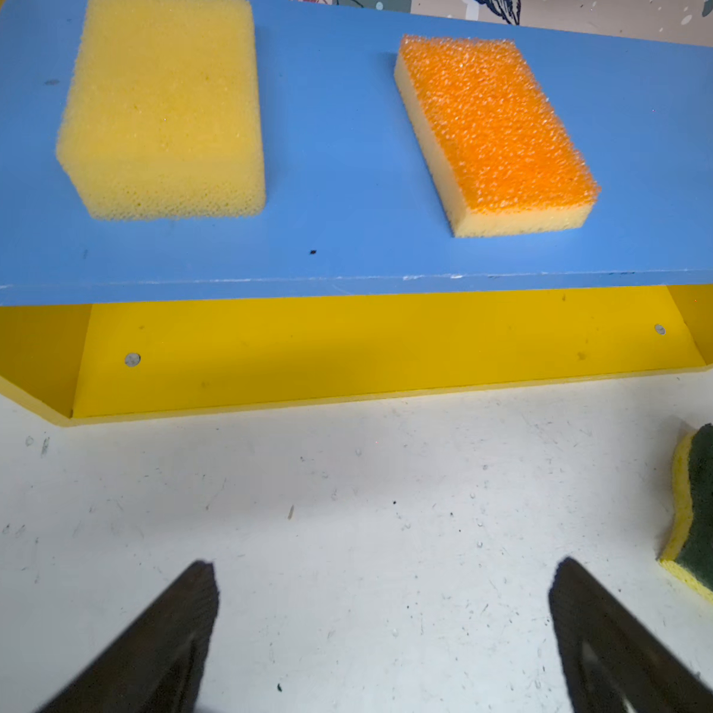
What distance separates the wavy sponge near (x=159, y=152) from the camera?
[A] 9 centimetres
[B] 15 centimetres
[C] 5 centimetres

[B] 15 centimetres

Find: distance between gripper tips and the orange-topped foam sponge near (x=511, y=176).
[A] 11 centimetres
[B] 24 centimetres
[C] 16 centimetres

[C] 16 centimetres

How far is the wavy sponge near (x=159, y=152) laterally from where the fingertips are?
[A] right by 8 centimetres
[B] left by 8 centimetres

[B] left by 8 centimetres

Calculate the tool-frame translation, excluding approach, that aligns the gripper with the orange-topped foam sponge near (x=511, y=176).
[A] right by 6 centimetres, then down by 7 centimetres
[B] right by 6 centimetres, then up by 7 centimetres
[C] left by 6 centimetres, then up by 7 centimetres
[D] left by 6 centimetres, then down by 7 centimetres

[B] right by 6 centimetres, then up by 7 centimetres

